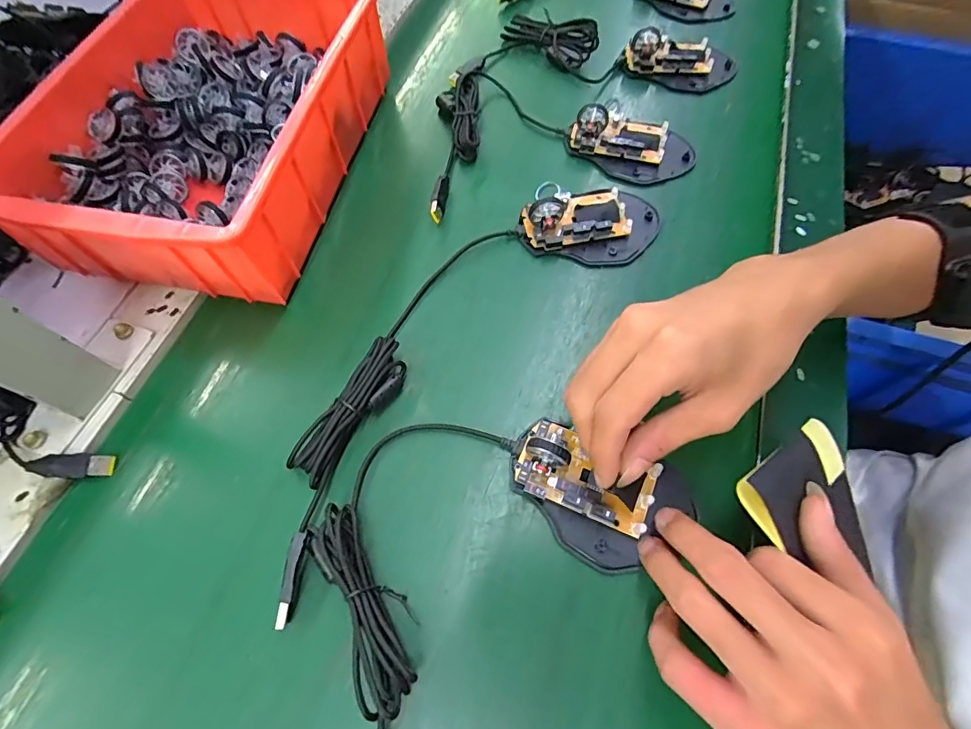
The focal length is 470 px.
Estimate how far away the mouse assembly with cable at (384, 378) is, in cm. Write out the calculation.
Opposite edges: (658, 212), (276, 613)
Physical size ~ 37.6 cm
Size in pixels = sqrt((658 - 276)**2 + (613 - 212)**2) = 554 px
Distance from the camera = focal length * physical size / size in pixels = 470 * 37.6 / 554 = 31.9 cm
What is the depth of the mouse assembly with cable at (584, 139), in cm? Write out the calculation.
Opposite edges: (431, 199), (695, 152)
Physical size ~ 23.7 cm
Size in pixels = sqrt((695 - 431)**2 + (199 - 152)**2) = 268 px
Distance from the camera = focal length * physical size / size in pixels = 470 * 23.7 / 268 = 41.6 cm
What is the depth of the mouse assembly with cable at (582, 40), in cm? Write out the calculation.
Opposite edges: (501, 38), (736, 71)
Physical size ~ 23.2 cm
Size in pixels = sqrt((736 - 501)**2 + (71 - 38)**2) = 237 px
Distance from the camera = focal length * physical size / size in pixels = 470 * 23.2 / 237 = 46.0 cm
